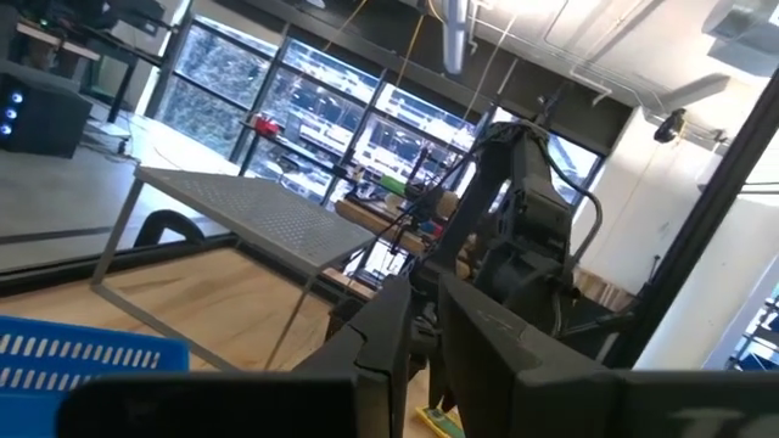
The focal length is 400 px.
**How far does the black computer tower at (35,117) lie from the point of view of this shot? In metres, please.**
~2.930 meters

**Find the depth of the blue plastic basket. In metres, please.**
~0.292 meters

